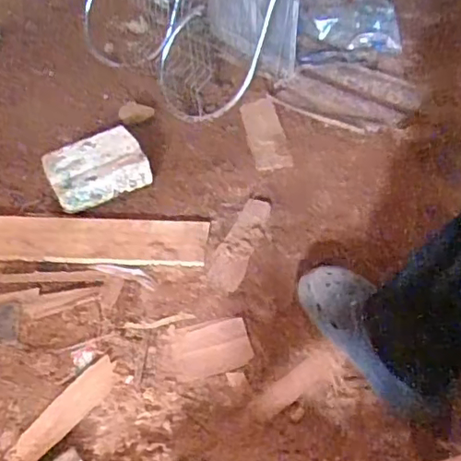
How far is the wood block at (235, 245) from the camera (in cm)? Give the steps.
Edge pixels: (260, 199), (217, 288)
Physical span: about 16.5 cm
Span in the image = sqrt((260 - 217)^2 + (288 - 199)^2) = 99 px
Focal length: about 560 px
Distance = focal length * physical span / span in the image = 560 * 16.5 / 99 = 93.3 cm
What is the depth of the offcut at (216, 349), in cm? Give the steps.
Edge pixels: (170, 362), (249, 338)
Physical span: about 11.5 cm
Span in the image = sqrt((249 - 170)^2 + (362 - 338)^2) = 83 px
Distance = focal length * physical span / span in the image = 560 * 11.5 / 83 = 77.6 cm
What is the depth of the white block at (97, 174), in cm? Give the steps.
Edge pixels: (51, 187), (143, 151)
Physical span: about 18.0 cm
Span in the image = sqrt((143 - 51)^2 + (187 - 151)^2) = 99 px
Distance = focal length * physical span / span in the image = 560 * 18.0 / 99 = 101.8 cm
